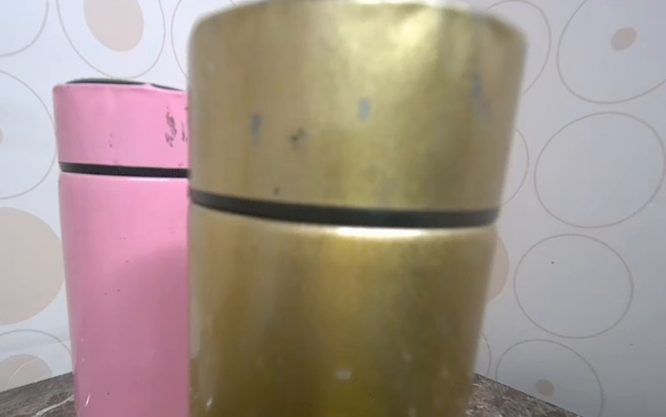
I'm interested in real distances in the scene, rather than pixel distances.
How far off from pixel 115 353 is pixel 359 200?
0.14 m

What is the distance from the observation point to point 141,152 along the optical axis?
0.14m

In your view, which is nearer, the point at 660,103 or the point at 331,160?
the point at 331,160

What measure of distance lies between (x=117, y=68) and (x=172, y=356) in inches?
13.42

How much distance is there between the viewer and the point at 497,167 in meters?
0.07

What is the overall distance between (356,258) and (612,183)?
0.46 metres

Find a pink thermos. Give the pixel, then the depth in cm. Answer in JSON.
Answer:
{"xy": [124, 345], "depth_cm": 14.8}

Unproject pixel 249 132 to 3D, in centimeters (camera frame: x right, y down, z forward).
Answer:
(-1.3, -1.1, 6.2)

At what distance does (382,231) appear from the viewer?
0.06m

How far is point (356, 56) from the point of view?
5.9cm

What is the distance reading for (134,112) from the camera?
14.0cm

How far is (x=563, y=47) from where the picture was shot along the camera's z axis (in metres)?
0.46

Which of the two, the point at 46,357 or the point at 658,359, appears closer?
the point at 46,357

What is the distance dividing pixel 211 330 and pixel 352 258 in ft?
0.10

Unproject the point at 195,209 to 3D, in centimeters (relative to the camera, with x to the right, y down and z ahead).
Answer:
(-2.5, 0.0, 7.1)

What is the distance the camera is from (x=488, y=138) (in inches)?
2.72

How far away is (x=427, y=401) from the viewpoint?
68mm

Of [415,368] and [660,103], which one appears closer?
[415,368]
